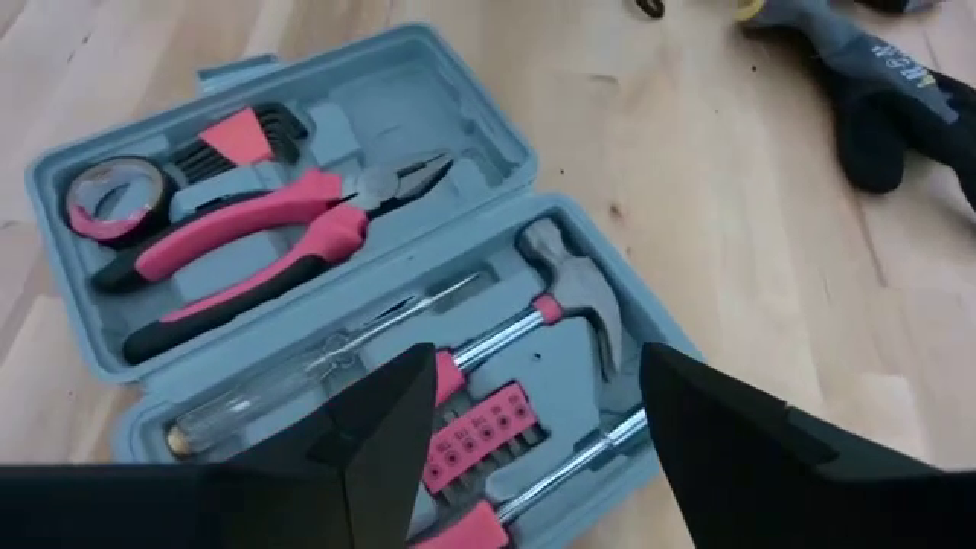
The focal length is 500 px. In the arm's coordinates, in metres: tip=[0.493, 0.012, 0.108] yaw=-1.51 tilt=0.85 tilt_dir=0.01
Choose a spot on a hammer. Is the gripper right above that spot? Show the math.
Hammer: pixel (568, 282)
Where the gripper would land: (507, 433)
Offset right in the picture: about 0.026 m
Offset up in the picture: about 0.062 m
Picture right, in the arm's axes = (cos(yaw), sin(yaw)) = (cos(-1.51), sin(-1.51)) = (0.061, -0.998)
Picture up, in the arm's axes = (-sin(yaw), cos(yaw)) = (0.998, 0.061)
Move = offset right * picture right + offset up * picture up = 0.026 * (0.061, -0.998) + 0.062 * (0.998, 0.061) = (0.063, -0.022) m
Goal = tip + move = (0.493, 0.012) + (0.063, -0.022) = (0.556, -0.010) m
Length of the move = sqrt(0.063^2 + (-0.022)^2) = 0.067 m
Lined up (within 0.02 m)? 0.067 >= 0.02, so no
